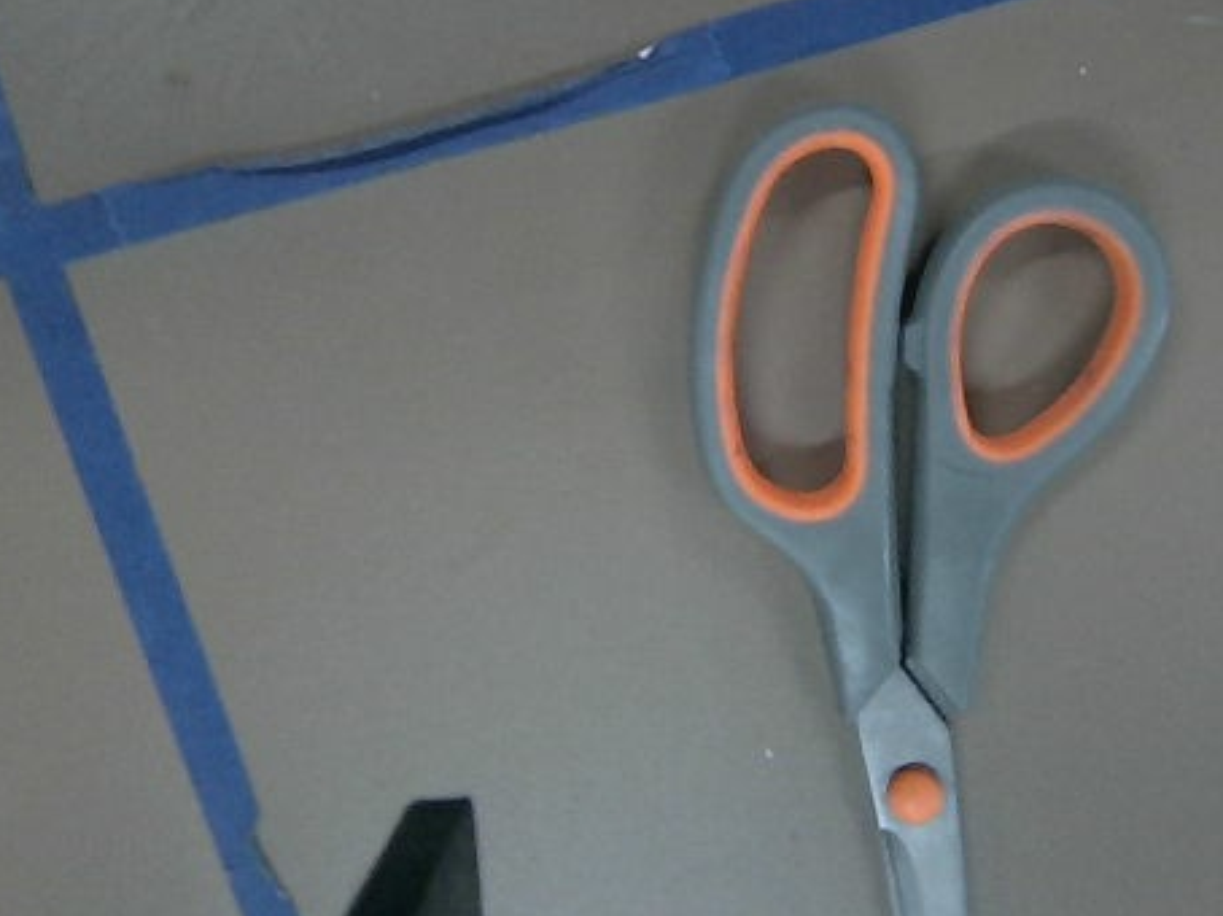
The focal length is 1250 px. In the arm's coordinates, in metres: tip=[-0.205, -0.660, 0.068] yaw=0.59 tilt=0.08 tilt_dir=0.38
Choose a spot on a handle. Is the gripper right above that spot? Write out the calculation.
Handle: pixel (833, 529)
Where the gripper would land: (802, 654)
Offset right in the image ~ 0.004 m
Offset up in the image ~ 0.025 m
Image right, in the arm's axes = (cos(yaw), sin(yaw)) = (cos(0.59), sin(0.59)) = (0.831, 0.556)
Image up, in the arm's axes = (-sin(yaw), cos(yaw)) = (-0.556, 0.831)
Move = offset right * image right + offset up * image up = 0.004 * (0.831, 0.556) + 0.025 * (-0.556, 0.831) = (-0.011, 0.023) m
New position = tip + move = (-0.205, -0.660) + (-0.011, 0.023) = (-0.216, -0.637) m
Length of the move = sqrt((-0.011)**2 + 0.023**2) = 0.025 m
Lined up (within 0.02 m)? 0.025 >= 0.02, so no
